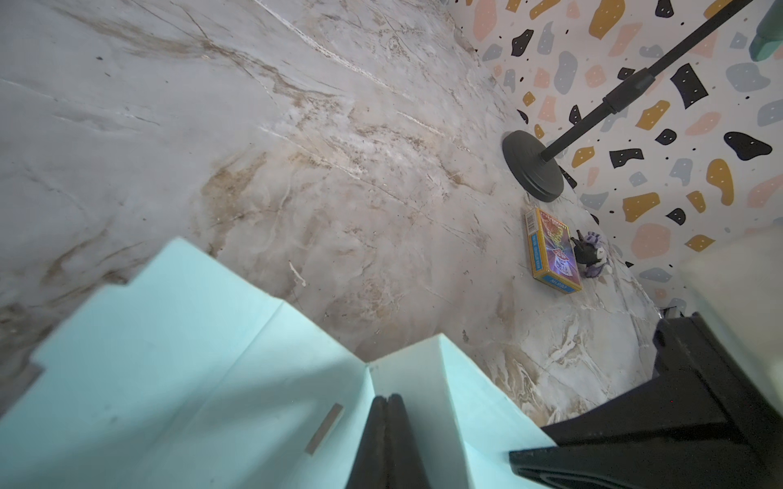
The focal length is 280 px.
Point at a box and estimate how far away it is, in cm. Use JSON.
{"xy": [553, 260], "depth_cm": 31.4}
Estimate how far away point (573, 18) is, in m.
0.458
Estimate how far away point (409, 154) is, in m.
0.293
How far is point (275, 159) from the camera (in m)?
0.211
